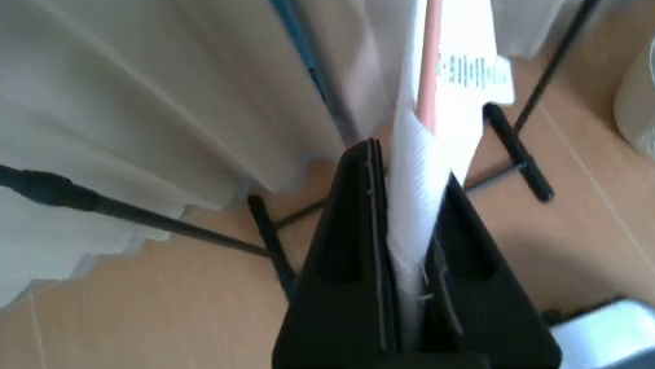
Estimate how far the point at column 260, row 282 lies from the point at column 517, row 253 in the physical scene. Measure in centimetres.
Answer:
74.4cm.
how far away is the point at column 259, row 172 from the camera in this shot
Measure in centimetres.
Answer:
110.5cm.
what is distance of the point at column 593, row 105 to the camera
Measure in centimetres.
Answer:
118.7cm.
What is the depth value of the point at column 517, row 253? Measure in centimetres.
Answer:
111.2cm.
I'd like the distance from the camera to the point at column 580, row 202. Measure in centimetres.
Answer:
111.1cm.
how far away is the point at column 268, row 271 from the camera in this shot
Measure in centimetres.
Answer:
129.3cm.
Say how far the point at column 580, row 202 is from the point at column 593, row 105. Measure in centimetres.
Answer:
31.1cm.
